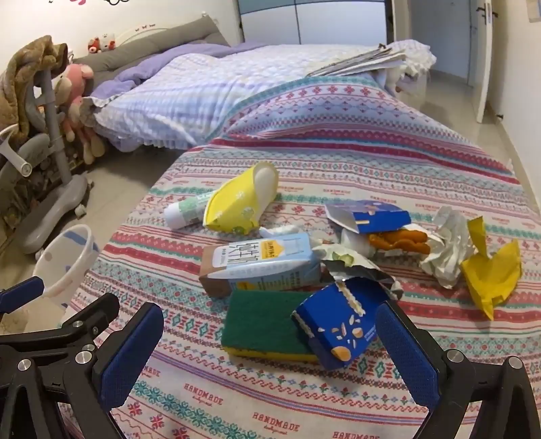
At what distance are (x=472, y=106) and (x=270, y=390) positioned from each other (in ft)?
8.80

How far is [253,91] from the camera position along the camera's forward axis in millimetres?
557

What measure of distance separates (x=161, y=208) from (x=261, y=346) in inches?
12.45

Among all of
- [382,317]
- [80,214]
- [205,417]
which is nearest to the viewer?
[382,317]

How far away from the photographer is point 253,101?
49.3 centimetres

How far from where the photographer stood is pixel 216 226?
11.40 inches

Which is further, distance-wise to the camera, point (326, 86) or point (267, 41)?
point (267, 41)

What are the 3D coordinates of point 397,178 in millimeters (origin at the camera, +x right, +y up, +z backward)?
(211, 87, -384)

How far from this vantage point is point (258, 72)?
62.6 centimetres

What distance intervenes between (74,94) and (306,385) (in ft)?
6.24

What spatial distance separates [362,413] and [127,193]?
4.264 ft

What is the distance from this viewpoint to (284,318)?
0.21 meters

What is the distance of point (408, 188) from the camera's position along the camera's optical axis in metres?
0.36

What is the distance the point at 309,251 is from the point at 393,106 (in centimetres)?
32.2

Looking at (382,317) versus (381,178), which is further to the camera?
(381,178)

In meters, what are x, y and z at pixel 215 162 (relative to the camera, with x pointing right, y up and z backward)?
(-0.113, 0.133, -0.484)

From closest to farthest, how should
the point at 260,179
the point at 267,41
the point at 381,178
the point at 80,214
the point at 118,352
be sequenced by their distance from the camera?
the point at 118,352 → the point at 260,179 → the point at 381,178 → the point at 80,214 → the point at 267,41

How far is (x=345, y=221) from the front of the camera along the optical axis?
25.5cm

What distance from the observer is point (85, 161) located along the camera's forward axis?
1369 mm

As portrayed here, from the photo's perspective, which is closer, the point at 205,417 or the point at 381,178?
the point at 205,417

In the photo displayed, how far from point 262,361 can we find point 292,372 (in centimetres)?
2.9

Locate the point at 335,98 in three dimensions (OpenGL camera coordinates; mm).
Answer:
(109, 228, -387)

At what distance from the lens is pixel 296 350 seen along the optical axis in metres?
0.18
